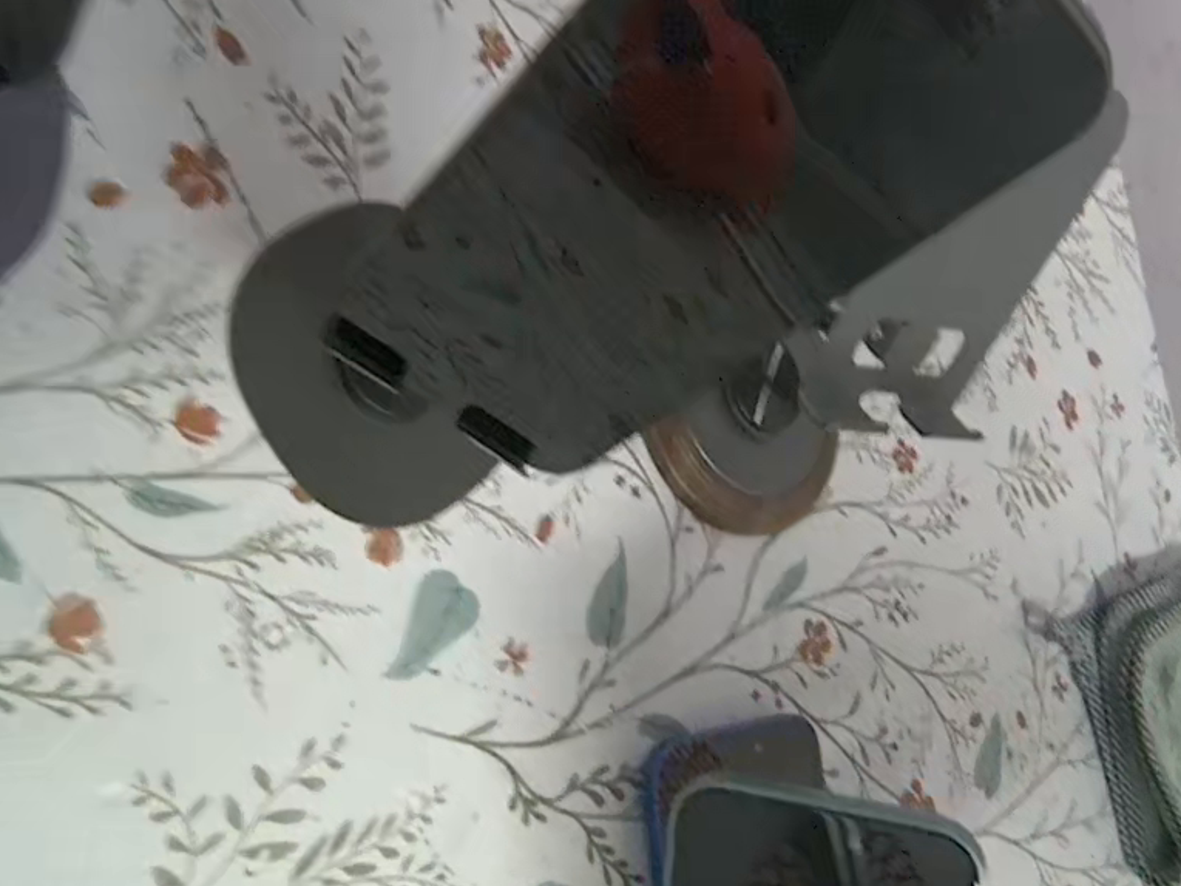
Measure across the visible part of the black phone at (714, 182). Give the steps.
Real size ≈ 7.0 cm
Opposite edges: (578, 6), (820, 320)
Apparent size = sqrt((820 - 578)^2 + (320 - 6)^2) = 396 px
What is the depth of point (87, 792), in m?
0.22
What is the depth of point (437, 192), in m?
0.20
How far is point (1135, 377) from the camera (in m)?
0.51
